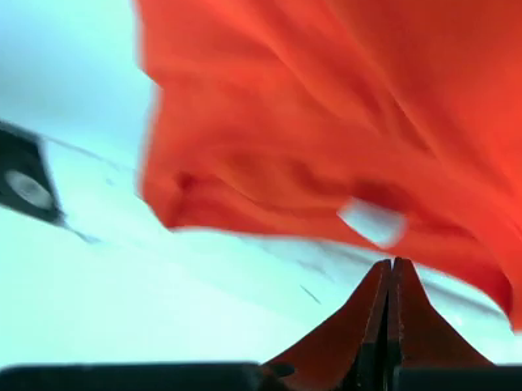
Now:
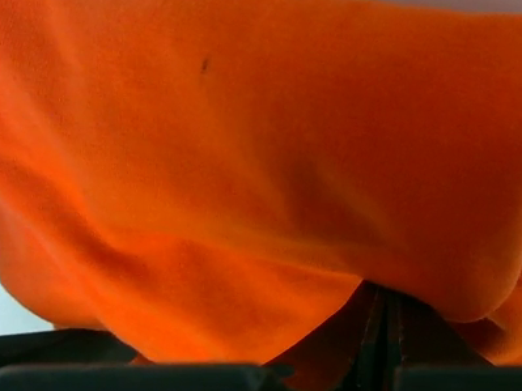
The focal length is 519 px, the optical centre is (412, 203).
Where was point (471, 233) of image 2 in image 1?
out of view
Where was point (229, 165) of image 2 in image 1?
out of view
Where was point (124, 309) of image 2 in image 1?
out of view
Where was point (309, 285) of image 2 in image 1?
out of view
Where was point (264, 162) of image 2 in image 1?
out of view
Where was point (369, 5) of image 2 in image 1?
out of view
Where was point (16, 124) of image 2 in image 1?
out of view
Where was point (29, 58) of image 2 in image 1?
out of view
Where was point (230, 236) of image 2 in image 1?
out of view
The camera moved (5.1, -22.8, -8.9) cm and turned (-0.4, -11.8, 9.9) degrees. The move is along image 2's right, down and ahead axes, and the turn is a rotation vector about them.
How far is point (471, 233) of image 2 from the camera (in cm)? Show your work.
Match in image 1: out of view, so can't triangulate
Depth ≈ 11.4 cm
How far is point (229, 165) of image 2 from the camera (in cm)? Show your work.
Match in image 1: out of view, so can't triangulate
Depth ≈ 12.3 cm
